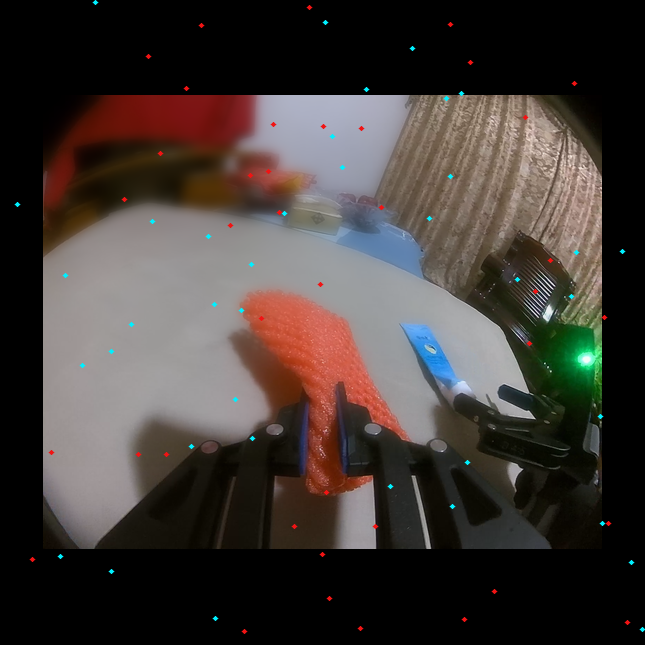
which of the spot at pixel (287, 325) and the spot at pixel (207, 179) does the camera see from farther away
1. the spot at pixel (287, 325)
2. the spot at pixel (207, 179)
2.
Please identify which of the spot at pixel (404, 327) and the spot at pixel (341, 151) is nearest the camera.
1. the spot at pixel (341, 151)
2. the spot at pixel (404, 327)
2.
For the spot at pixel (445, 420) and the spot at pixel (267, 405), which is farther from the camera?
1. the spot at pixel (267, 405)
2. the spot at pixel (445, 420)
2.
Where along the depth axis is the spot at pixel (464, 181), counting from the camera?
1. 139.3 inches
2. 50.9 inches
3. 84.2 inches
2.
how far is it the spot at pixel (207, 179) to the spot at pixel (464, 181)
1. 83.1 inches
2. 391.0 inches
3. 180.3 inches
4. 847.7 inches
1.
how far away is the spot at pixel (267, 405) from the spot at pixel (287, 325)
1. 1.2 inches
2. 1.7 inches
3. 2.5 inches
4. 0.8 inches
3.
